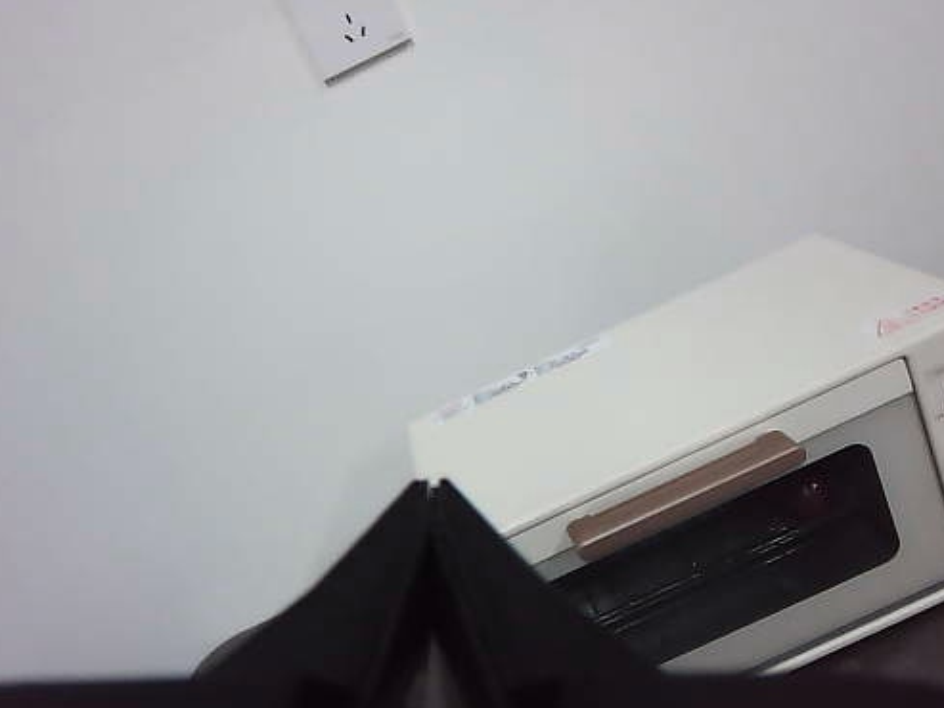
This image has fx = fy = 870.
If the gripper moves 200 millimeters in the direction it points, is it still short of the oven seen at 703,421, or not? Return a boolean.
true
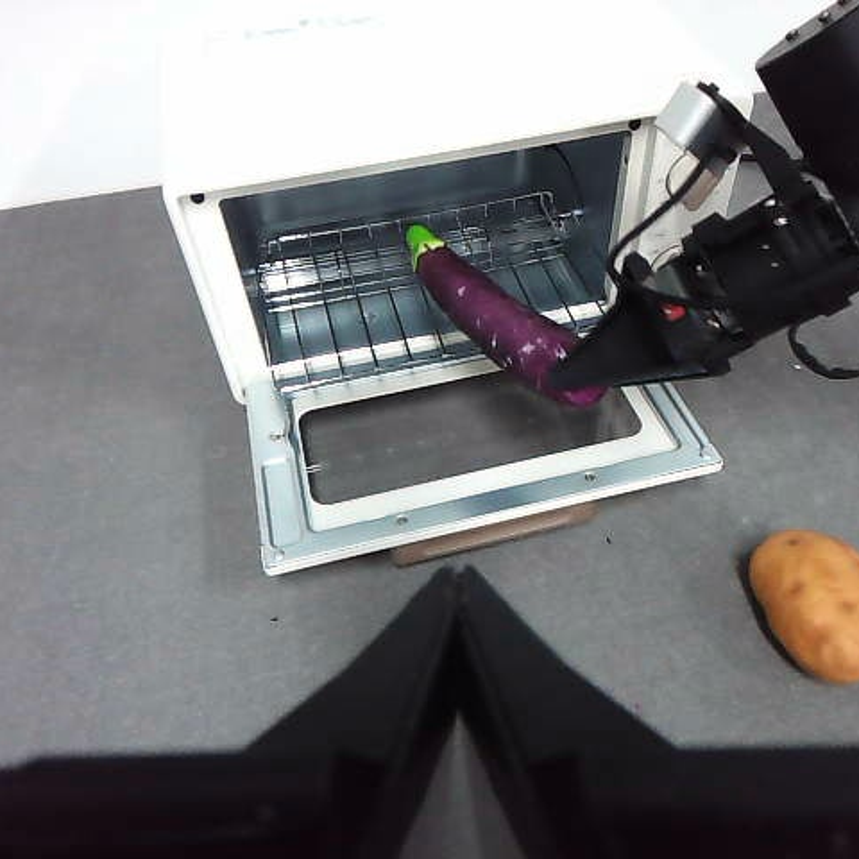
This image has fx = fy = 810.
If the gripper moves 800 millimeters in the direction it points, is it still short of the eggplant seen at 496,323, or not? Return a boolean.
false
